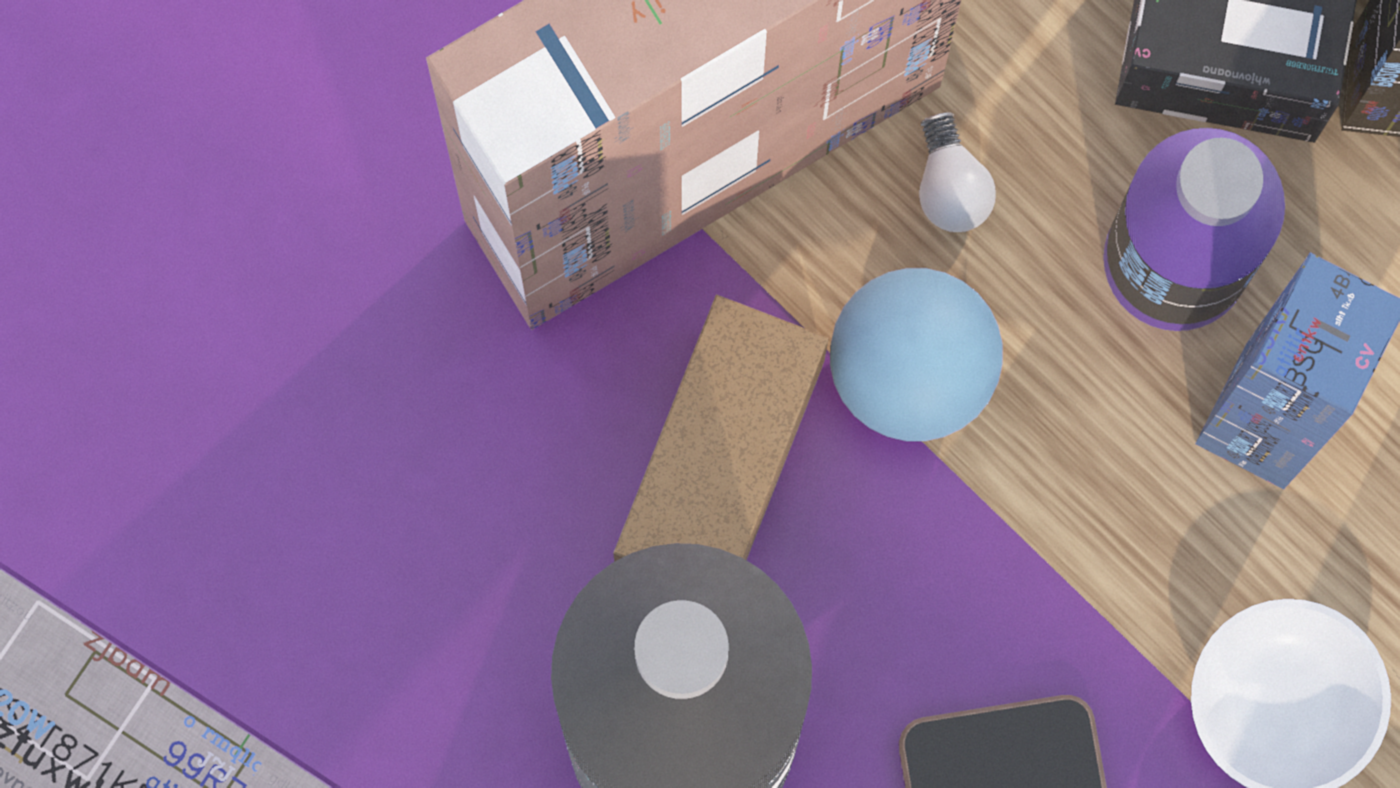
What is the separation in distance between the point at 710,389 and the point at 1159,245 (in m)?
0.181

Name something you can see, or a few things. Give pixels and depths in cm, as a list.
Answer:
- bulb [953, 179]: 175.2 cm
- bottle [1193, 229]: 164.9 cm

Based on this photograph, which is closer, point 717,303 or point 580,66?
point 580,66

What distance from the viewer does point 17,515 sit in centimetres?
175.9

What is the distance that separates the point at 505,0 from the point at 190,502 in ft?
0.773

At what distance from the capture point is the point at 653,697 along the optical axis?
1.463 meters

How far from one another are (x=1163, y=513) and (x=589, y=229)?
0.882 ft

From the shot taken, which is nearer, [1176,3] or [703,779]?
[703,779]

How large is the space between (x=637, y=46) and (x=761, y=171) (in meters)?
0.232

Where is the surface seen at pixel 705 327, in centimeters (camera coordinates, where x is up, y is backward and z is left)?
(2.5, -171.7, -0.2)

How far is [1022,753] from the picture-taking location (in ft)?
5.699

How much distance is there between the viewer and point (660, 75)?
1510mm

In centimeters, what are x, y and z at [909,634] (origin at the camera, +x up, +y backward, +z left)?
(-9.4, -175.3, -8.2)

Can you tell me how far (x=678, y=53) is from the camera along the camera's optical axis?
4.959 feet

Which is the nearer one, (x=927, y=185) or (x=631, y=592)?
(x=631, y=592)

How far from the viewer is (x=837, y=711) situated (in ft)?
5.734

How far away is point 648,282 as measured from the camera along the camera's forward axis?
1.775 metres

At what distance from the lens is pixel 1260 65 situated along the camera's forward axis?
172.2 cm
